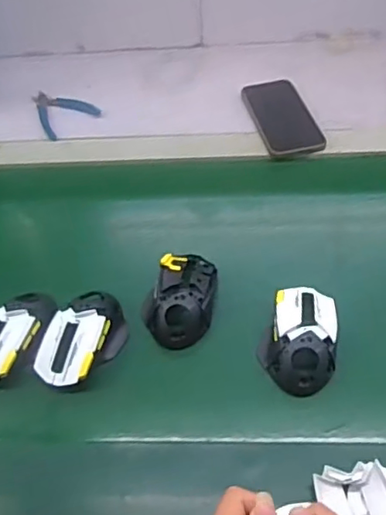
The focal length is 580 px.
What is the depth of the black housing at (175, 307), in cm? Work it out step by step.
Edges: (180, 254), (180, 351)
True size: about 10.4 cm
Apparent size = 351 - 254 = 97 px
Depth = focal length * true size / apparent size = 580 * 10.4 / 97 = 62.2 cm
